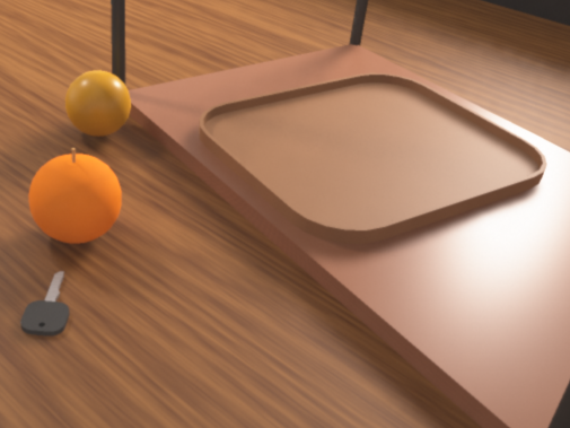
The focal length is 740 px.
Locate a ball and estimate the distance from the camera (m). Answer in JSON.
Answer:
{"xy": [97, 103], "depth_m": 0.605}

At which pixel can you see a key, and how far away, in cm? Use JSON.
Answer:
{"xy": [46, 313], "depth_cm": 44.6}

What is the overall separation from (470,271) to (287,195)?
0.140m

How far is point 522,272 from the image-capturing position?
0.523m

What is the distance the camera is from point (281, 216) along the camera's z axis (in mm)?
545

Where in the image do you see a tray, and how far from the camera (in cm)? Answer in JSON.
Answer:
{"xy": [368, 155], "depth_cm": 63.0}

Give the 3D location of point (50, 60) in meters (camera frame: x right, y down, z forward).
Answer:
(-0.249, -0.163, 0.765)

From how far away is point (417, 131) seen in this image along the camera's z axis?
676 mm

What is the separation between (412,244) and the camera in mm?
535

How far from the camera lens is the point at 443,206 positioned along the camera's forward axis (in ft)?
1.836

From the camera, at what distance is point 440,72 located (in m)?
0.841

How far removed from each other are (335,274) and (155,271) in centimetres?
12.1

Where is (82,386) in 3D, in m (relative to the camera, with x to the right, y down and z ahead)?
(-0.113, 0.097, 0.407)

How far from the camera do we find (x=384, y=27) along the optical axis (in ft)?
3.108

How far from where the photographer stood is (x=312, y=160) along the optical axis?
61.2cm
